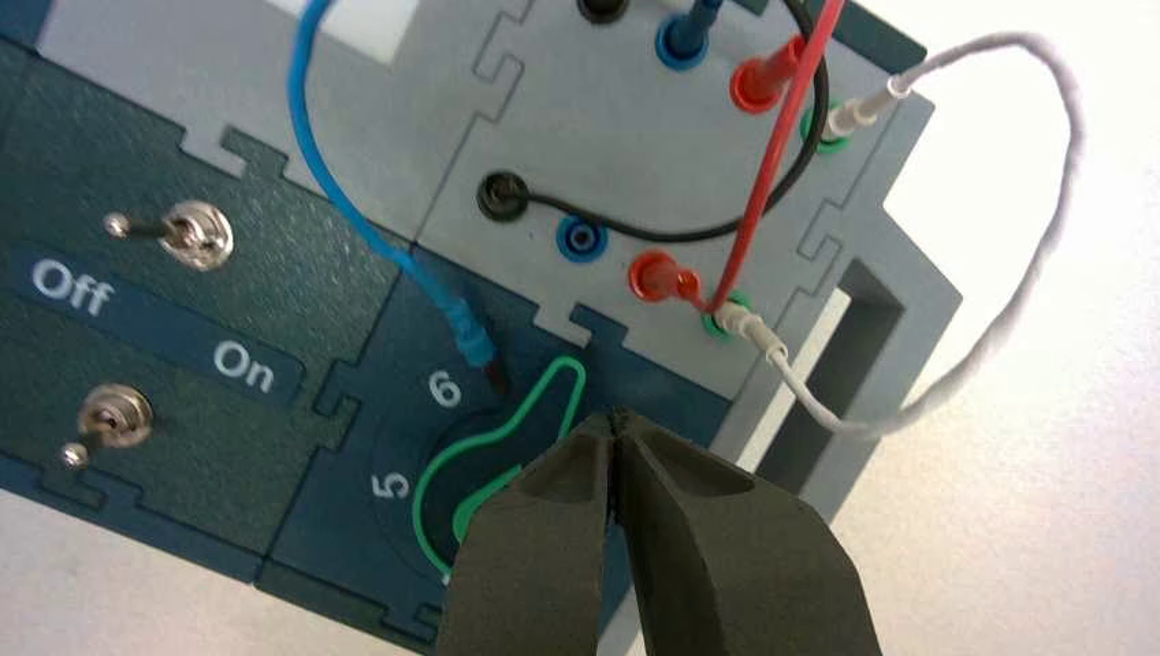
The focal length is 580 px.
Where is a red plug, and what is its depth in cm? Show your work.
Pixel: (658, 279)
Edges: (663, 298), (667, 255)
Apparent size = sqrt((667 - 663)**2 + (298 - 255)**2) = 43 px
Actual size ~ 1.2 cm
Distance from the camera = focal length * actual size / apparent size = 580 * 1.2 / 43 = 16.2 cm
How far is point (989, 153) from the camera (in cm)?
25.1
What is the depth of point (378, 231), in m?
0.150
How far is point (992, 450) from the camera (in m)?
0.273
